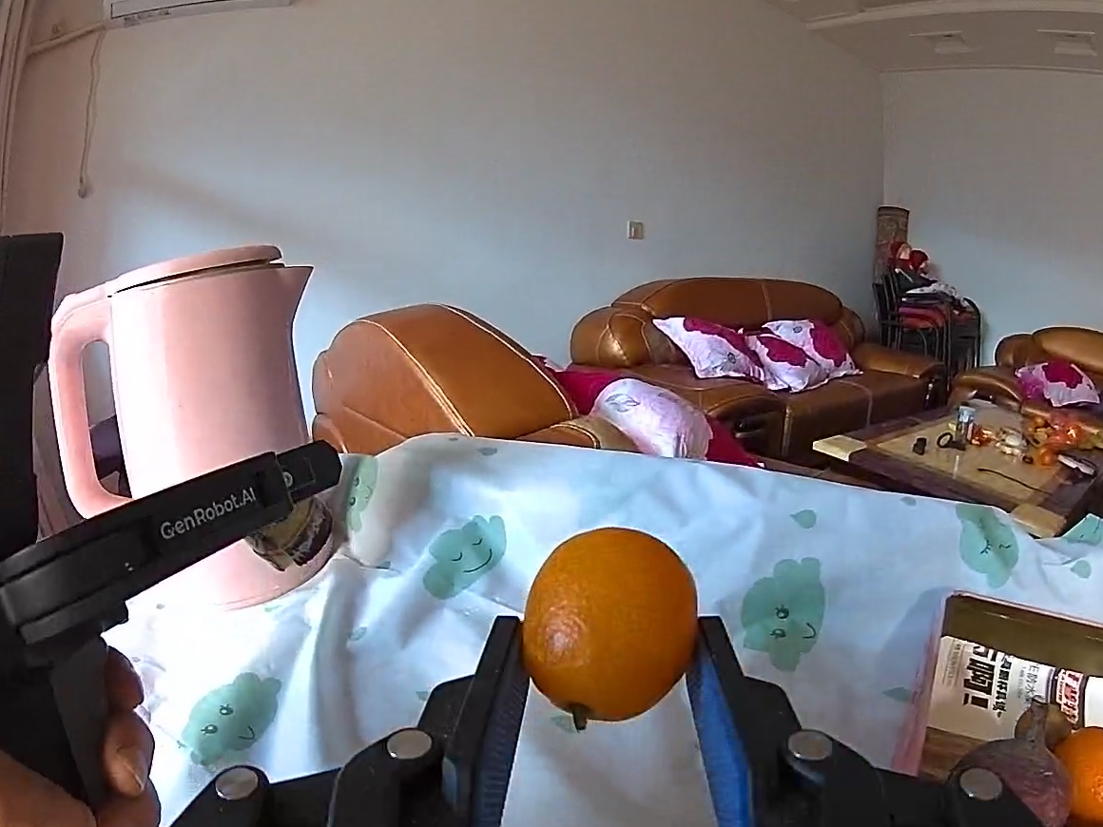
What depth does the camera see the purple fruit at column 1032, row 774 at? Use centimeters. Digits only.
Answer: 13.5
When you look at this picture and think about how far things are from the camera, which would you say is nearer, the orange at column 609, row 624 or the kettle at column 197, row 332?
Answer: orange
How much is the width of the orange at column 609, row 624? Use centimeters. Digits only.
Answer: 3.3
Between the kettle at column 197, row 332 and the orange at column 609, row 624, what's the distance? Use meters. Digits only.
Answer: 0.295
